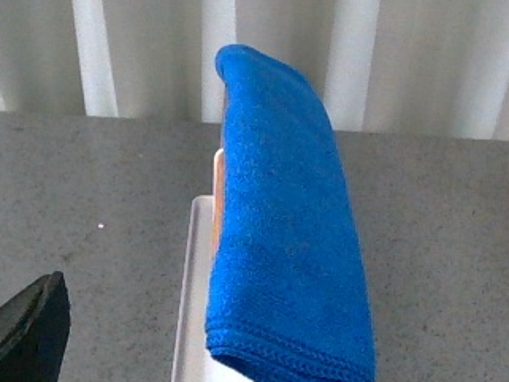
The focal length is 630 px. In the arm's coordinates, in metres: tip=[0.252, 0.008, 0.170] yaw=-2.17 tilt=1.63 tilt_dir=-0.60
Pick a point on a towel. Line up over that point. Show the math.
Towel: pixel (286, 230)
Where the gripper would land: below the picture
Offset right in the picture: about 0.010 m
Offset up in the picture: about 0.223 m
Picture right, in the arm's axes = (cos(yaw), sin(yaw)) = (cos(-2.17), sin(-2.17)) = (-0.564, -0.826)
Picture up, in the arm's axes = (-sin(yaw), cos(yaw)) = (0.826, -0.564)
Move = offset right * picture right + offset up * picture up = 0.010 * (-0.564, -0.826) + 0.223 * (0.826, -0.564) = (0.179, -0.134) m
New position = tip + move = (0.252, 0.008) + (0.179, -0.134) = (0.431, -0.126) m
Distance to move = sqrt(0.179^2 + (-0.134)^2) = 0.224 m
Lined up before moving (within 0.02 m)? 0.224 >= 0.02, so no
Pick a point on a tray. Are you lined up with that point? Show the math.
Tray: pixel (191, 373)
Where the gripper would land: below the picture
Offset right in the picture: about -0.049 m
Offset up in the picture: about 0.246 m
Picture right, in the arm's axes = (cos(yaw), sin(yaw)) = (cos(-2.17), sin(-2.17)) = (-0.564, -0.826)
Picture up, in the arm's axes = (-sin(yaw), cos(yaw)) = (0.826, -0.564)
Move = offset right * picture right + offset up * picture up = -0.049 * (-0.564, -0.826) + 0.246 * (0.826, -0.564) = (0.231, -0.098) m
New position = tip + move = (0.252, 0.008) + (0.231, -0.098) = (0.483, -0.090) m
Distance to move = sqrt(0.231^2 + (-0.098)^2) = 0.251 m
Lined up (within 0.02 m)? 0.251 >= 0.02, so no
